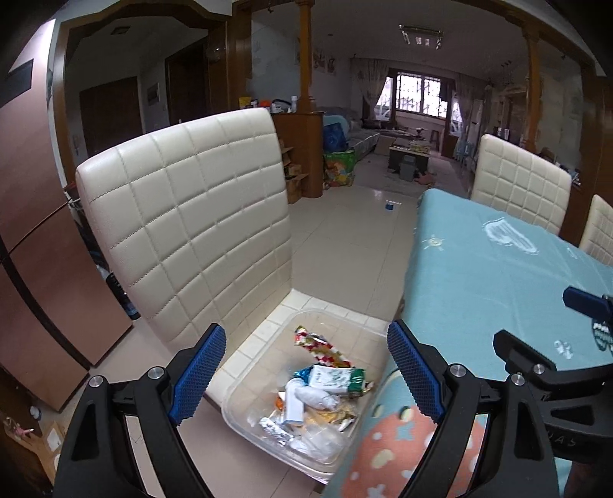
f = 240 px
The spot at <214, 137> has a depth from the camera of 33.7 centimetres.
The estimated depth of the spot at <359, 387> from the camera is 38.4 centimetres.
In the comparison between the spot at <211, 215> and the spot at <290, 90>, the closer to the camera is the spot at <211, 215>.
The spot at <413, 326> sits 23.5 centimetres from the camera.
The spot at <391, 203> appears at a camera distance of 224.2 centimetres.
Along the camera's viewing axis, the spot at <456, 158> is 418.5 centimetres out.
